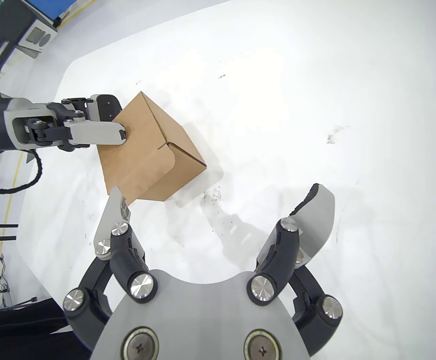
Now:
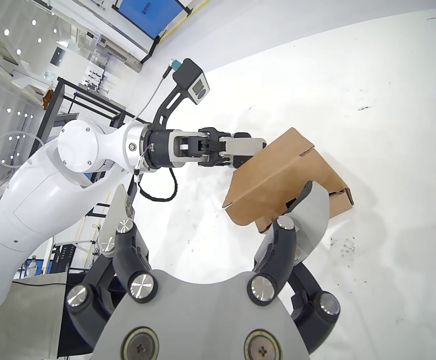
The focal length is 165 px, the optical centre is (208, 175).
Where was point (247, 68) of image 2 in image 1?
[134, 45]
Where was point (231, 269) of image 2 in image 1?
hidden
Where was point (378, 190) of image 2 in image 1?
[234, 141]
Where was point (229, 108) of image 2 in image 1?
[118, 86]
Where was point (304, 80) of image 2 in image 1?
[180, 55]
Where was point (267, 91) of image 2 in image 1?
[152, 67]
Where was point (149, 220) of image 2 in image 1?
[41, 225]
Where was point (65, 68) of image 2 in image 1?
out of view
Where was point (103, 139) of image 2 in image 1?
out of view
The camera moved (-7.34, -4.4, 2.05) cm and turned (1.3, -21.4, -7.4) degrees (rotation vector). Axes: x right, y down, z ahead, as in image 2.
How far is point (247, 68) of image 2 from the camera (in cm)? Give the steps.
Same point in image 1: (134, 45)
Lens distortion: too large to triangulate
Depth by eye: about 35.9 cm
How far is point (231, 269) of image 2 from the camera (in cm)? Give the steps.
Same point in image 1: hidden, so can't triangulate
Depth by eye: about 25.7 cm
